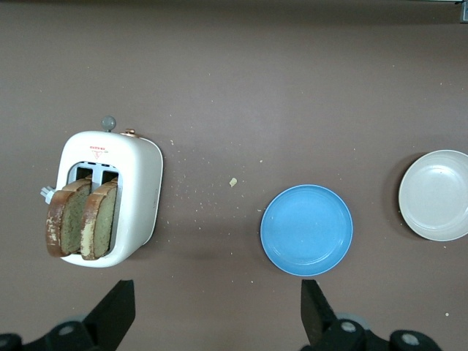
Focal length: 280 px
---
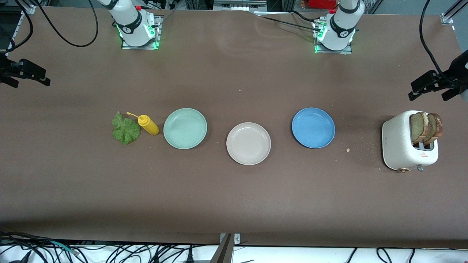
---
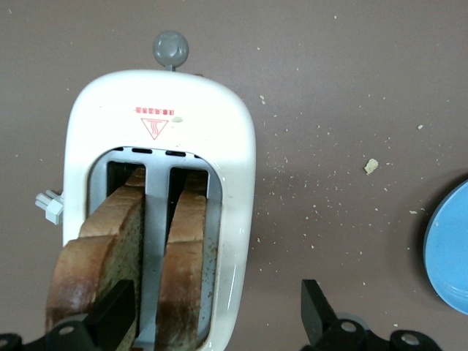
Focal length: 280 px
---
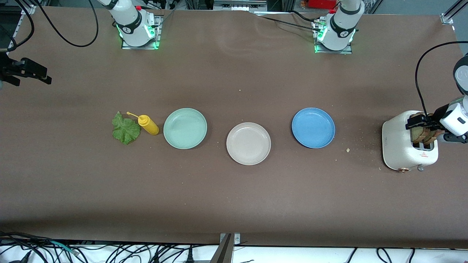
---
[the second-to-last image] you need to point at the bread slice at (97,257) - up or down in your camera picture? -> up
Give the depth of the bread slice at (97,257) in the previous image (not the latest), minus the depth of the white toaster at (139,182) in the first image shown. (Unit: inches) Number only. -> -13.1
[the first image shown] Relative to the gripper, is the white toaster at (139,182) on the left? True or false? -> true
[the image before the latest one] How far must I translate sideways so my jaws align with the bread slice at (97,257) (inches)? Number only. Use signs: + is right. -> -2.2
